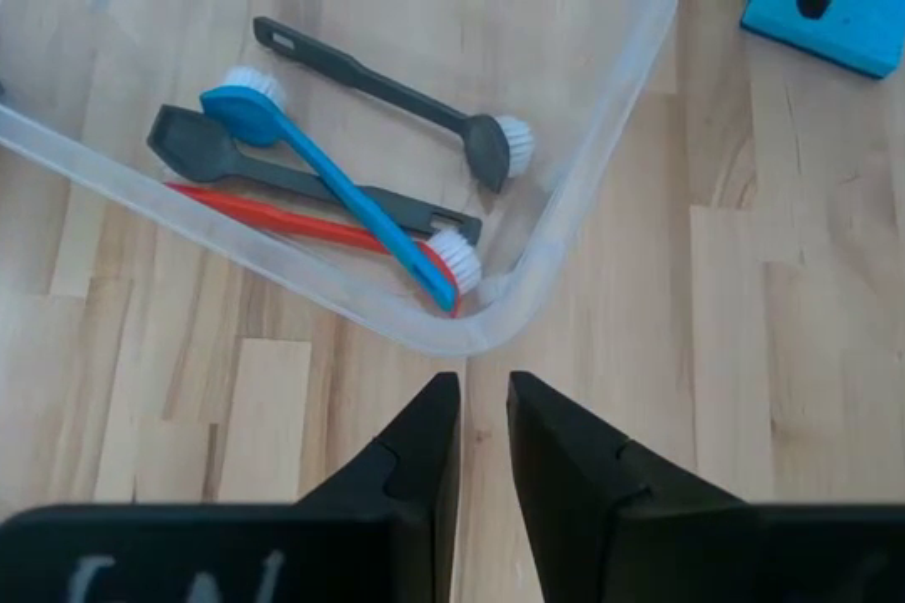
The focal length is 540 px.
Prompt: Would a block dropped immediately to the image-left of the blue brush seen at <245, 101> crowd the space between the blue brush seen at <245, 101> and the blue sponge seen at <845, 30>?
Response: no

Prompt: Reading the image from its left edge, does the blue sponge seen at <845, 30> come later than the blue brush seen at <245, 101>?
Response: yes

